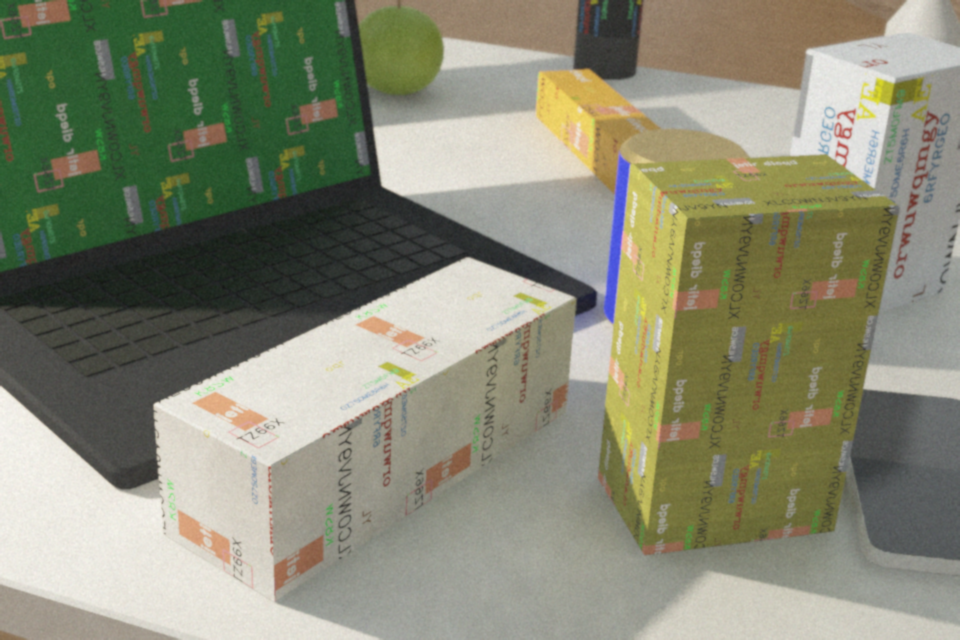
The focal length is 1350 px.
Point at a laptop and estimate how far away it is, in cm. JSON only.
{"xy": [191, 205], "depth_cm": 86.0}
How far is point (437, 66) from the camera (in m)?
1.16
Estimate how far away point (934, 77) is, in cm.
77.1
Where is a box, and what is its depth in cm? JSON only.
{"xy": [589, 119], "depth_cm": 102.7}
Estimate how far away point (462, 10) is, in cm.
461.8
